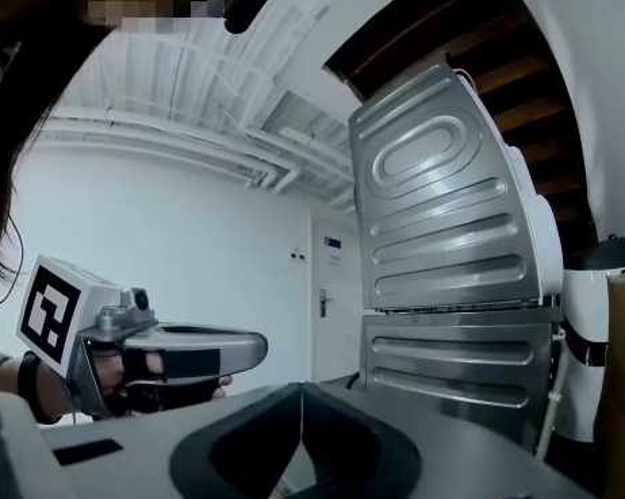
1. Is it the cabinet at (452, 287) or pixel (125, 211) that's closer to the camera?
the cabinet at (452, 287)
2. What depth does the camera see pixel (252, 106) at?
130.9 cm
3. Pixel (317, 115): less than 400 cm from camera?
yes
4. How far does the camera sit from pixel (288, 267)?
210.3 cm
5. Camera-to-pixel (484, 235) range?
38.0 cm
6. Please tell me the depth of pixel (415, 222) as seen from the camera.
52.5 cm
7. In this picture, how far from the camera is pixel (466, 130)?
44.0 cm
